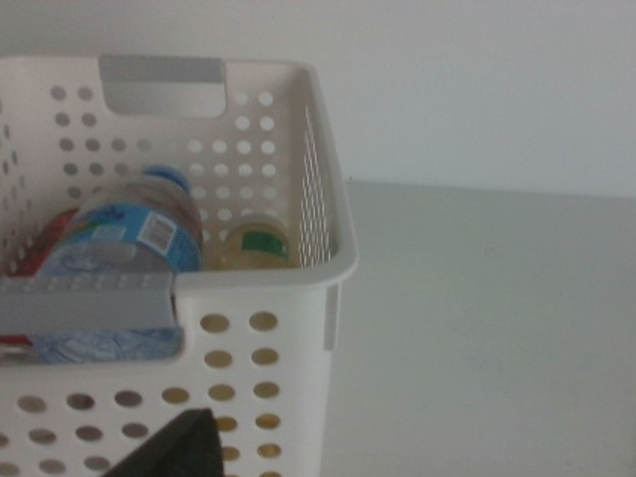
How should I move, left or right, to get my gripper in line with the bottle @ (134, 233)?
That's left.

You're trying to reach the blue cap. Move left or right?
From what I can see, left.

In the approach direction, what's the distance between the fingertips and the bottle @ (134, 233)?
Roughly 19.9 centimetres ahead of the tips.

